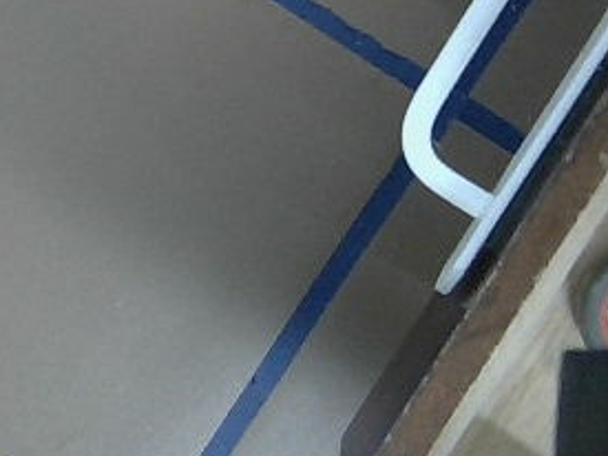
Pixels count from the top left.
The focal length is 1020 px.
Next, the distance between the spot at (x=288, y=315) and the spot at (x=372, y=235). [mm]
Around 47 millimetres.
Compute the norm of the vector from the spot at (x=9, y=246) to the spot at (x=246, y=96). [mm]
That's roughly 119 millimetres.
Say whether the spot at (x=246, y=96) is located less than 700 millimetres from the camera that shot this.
yes
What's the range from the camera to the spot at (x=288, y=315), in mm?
It's roughly 427 millimetres from the lens.
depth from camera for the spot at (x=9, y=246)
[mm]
The camera is 427 millimetres from the spot at (x=9, y=246).
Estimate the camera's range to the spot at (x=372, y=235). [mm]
That's 424 millimetres.
